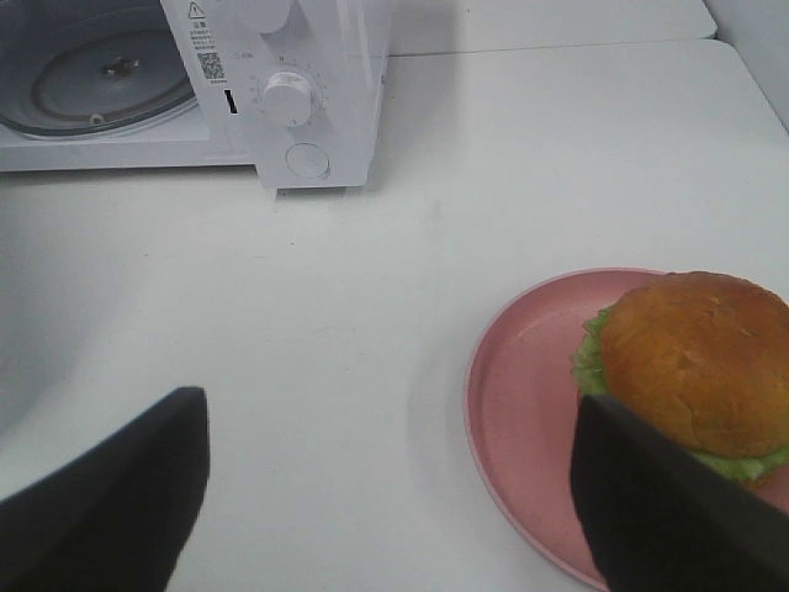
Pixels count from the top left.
The fingertips would come level with the pink plate at <522, 394> after a forward move of 23.3 cm.
Distance from the fingertips to the burger at <692, 348>: 19.4 cm.
The sideways correction needed to align the end effector with the pink plate at <522, 394> is 8.5 cm to the right.
